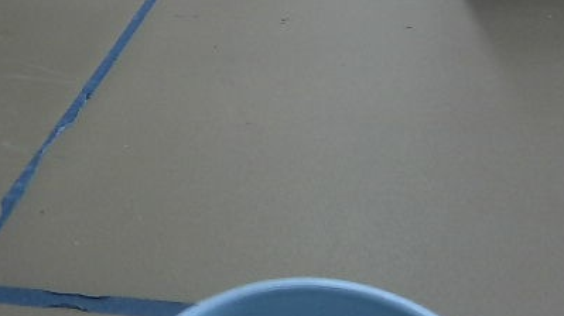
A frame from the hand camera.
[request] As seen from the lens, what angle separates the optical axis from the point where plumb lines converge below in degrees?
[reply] 55°.
